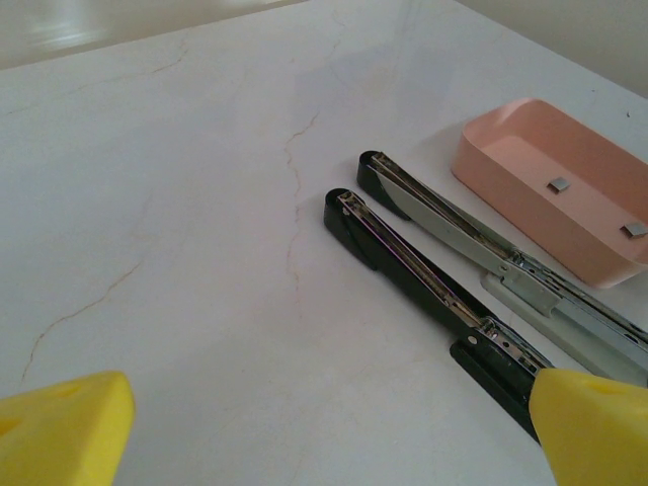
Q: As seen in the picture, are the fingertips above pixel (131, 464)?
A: Yes.
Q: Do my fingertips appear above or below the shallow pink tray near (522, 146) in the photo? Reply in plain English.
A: In the photo, the fingertips are below the shallow pink tray near (522, 146).
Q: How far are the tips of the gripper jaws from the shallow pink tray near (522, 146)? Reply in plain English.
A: About 0.403 m from the shallow pink tray near (522, 146).
